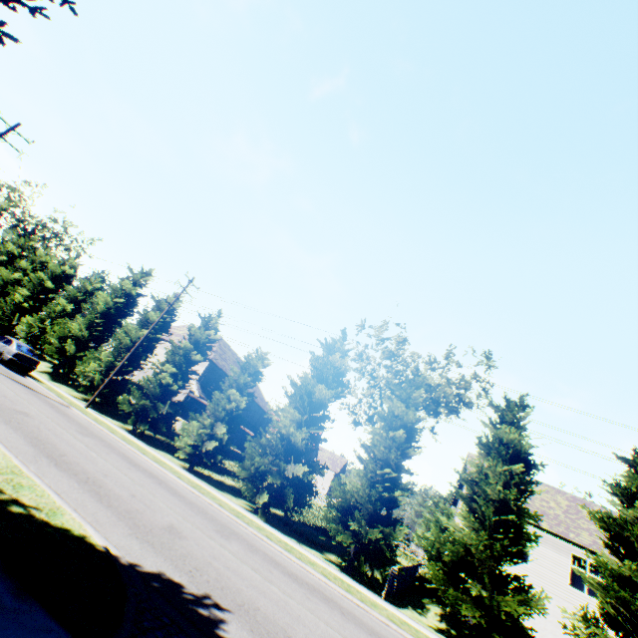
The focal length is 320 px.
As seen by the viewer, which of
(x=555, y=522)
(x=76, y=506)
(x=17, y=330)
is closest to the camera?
(x=76, y=506)

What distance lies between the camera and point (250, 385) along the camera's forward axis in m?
22.8

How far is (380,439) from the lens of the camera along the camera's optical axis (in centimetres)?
1756

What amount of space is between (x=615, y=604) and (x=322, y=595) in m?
12.3

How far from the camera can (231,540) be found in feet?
33.8

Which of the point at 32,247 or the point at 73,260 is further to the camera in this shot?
the point at 32,247

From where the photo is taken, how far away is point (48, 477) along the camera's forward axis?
7.35 metres

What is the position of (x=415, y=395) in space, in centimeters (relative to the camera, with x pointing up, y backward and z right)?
(-463, -1936, 584)

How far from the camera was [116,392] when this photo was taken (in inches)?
993

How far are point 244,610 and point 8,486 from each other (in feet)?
16.0

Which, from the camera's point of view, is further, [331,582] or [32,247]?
[32,247]

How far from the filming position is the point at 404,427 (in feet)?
59.9

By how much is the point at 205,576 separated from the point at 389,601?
12.1 metres

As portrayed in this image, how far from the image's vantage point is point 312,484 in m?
18.9

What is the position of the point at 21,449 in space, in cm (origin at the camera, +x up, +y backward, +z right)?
(-331, -812, -757)

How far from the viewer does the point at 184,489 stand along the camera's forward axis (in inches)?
550

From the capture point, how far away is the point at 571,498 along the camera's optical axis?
86.1ft

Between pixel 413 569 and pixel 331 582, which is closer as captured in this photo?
pixel 331 582

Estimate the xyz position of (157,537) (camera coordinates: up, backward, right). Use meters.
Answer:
(-5.00, -7.29, -3.70)

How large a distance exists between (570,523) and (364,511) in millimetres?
18063

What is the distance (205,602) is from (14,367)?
24.6 meters

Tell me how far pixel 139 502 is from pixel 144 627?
5.66 m

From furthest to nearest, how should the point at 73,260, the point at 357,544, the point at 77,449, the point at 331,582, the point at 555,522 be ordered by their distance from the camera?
the point at 73,260
the point at 555,522
the point at 357,544
the point at 331,582
the point at 77,449
